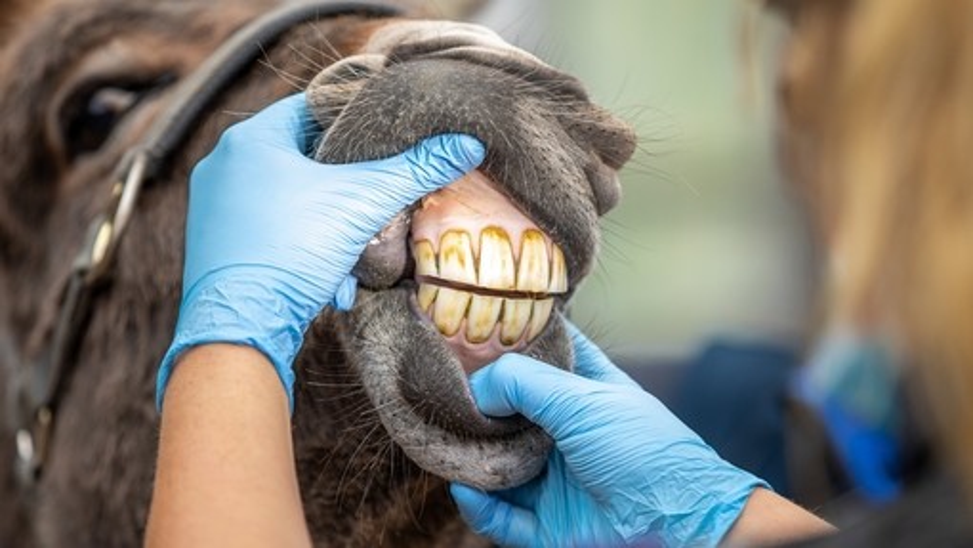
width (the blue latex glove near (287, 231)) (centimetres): 9.5
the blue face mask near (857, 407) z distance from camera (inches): 51.1
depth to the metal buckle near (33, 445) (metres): 1.294
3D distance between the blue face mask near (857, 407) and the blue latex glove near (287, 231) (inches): 17.2
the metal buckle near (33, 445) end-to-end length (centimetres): 4.7
